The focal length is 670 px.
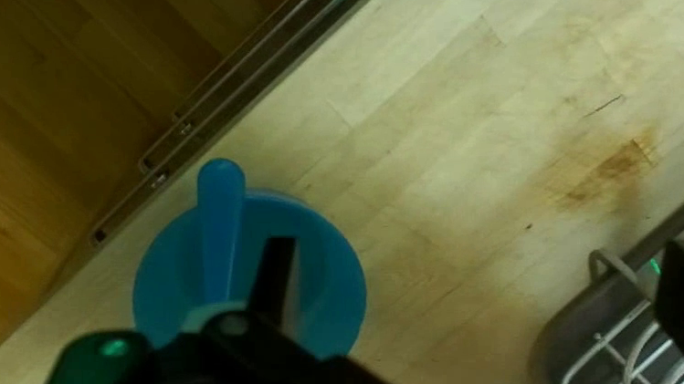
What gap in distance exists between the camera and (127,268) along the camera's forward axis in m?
0.379

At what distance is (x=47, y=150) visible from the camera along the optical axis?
50.19 inches

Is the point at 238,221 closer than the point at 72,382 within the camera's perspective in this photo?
No

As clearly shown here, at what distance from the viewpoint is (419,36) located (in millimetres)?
353

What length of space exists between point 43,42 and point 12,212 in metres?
0.346

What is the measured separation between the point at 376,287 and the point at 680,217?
6.93 inches

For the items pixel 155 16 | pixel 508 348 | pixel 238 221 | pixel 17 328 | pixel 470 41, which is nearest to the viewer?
pixel 238 221

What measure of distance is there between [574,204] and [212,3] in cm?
95.4

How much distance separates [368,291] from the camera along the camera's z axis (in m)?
0.402

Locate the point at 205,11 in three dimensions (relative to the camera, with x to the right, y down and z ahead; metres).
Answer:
(-0.245, -0.326, 1.208)

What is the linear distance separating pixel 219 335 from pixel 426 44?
0.272 meters

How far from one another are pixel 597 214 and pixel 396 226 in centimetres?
12.2

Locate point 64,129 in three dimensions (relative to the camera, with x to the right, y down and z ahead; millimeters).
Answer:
(-521, -117, 1263)

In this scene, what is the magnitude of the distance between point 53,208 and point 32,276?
0.535ft

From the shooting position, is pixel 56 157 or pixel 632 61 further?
pixel 56 157

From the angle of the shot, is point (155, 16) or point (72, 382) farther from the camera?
point (155, 16)

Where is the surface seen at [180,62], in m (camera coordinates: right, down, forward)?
(-0.298, -0.240, 1.239)

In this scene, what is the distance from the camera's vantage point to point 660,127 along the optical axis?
385 mm

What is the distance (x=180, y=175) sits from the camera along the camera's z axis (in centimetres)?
36.6

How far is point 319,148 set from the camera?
1.208ft

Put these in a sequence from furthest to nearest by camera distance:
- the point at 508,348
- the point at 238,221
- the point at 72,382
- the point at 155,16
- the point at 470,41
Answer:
1. the point at 155,16
2. the point at 508,348
3. the point at 470,41
4. the point at 238,221
5. the point at 72,382

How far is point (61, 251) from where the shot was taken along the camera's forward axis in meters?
1.354

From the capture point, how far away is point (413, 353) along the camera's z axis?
16.53 inches
